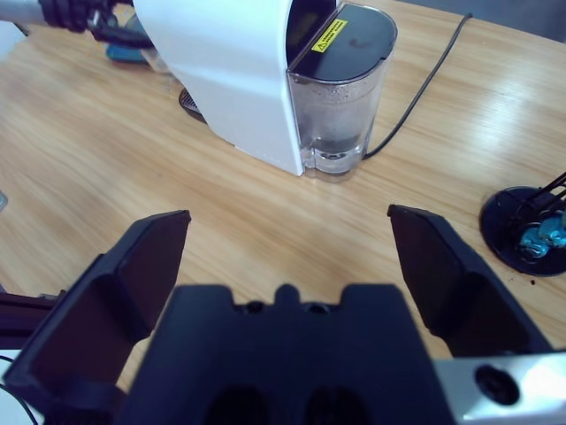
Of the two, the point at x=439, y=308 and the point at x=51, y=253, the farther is the point at x=51, y=253.
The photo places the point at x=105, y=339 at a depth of 7.3cm.
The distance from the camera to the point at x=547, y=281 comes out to 28.4cm.
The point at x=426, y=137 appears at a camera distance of 37.4cm.
